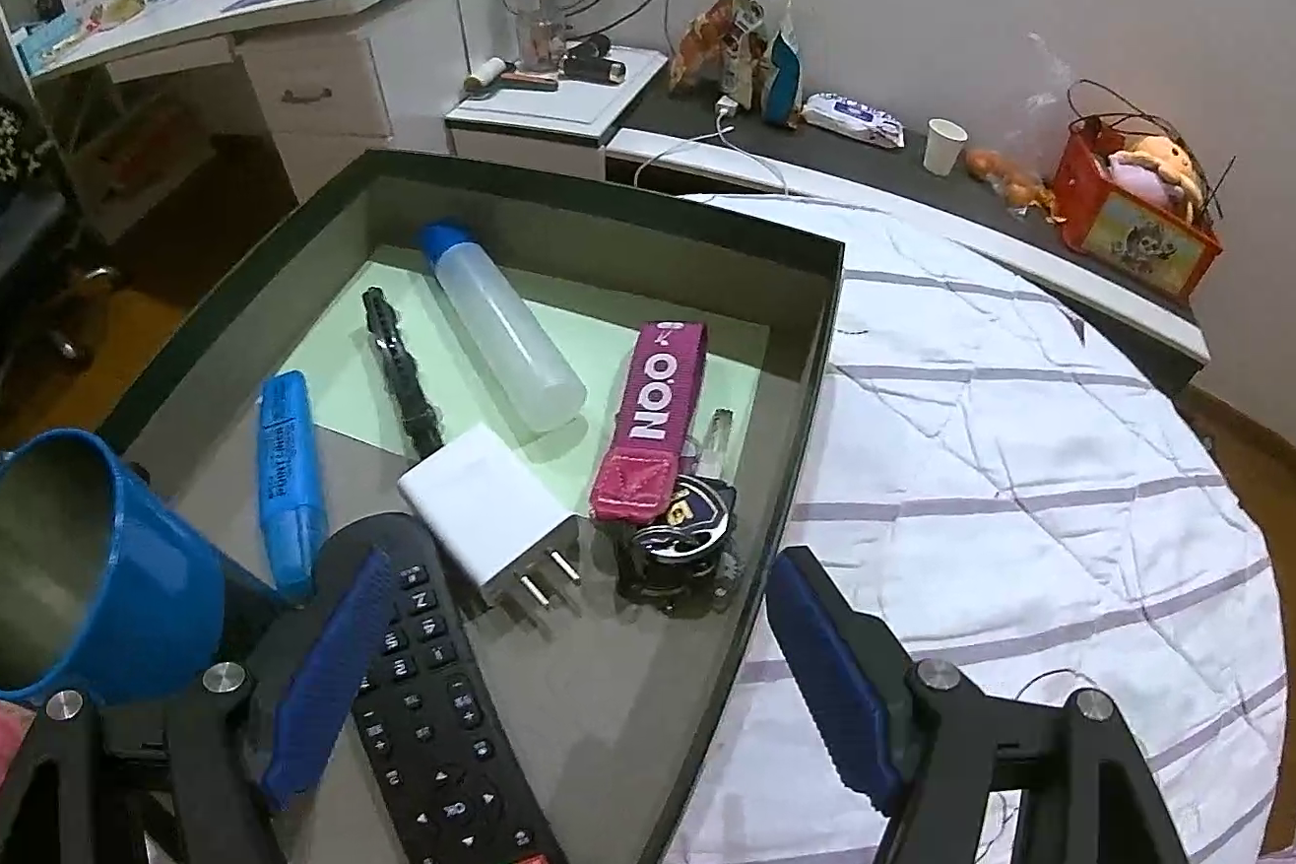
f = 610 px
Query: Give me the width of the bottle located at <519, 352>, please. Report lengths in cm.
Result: 2.7cm
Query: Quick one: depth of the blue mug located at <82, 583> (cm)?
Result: 11.6cm
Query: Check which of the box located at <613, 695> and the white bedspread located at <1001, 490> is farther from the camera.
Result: the white bedspread
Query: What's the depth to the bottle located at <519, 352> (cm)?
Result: 23.5cm
